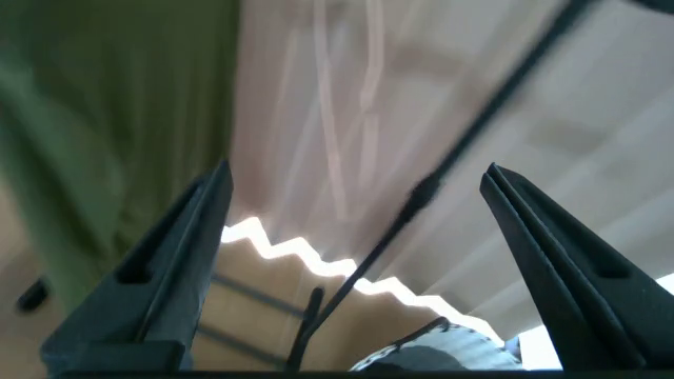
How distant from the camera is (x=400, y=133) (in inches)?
29.48

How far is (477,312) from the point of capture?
124.5 cm

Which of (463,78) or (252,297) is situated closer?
(463,78)

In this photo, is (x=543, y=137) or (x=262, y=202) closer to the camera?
(x=543, y=137)

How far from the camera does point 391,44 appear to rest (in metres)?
0.596

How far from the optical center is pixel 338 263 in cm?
116.7

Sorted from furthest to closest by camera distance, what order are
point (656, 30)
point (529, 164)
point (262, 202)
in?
point (262, 202), point (529, 164), point (656, 30)

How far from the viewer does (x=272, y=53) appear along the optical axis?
2.114ft

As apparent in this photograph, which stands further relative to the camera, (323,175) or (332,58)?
(323,175)

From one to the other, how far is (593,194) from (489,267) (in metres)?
0.379

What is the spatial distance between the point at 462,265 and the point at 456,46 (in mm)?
756

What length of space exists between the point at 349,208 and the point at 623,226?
0.677 meters

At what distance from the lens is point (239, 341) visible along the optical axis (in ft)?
3.107

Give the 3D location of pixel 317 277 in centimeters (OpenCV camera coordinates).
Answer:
(-5.9, 28.7, 111.8)

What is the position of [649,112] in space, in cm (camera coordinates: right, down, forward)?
(58.1, -14.4, 62.5)

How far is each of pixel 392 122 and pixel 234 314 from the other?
695 mm

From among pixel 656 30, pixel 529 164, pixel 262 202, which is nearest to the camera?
pixel 656 30

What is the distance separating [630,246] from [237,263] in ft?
3.466

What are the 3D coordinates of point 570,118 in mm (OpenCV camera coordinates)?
(458, -139, 659)

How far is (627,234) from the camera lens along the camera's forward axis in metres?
0.811

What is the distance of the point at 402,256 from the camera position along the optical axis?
3.784ft

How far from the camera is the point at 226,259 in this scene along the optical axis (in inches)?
41.63

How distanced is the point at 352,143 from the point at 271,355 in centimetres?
63.5
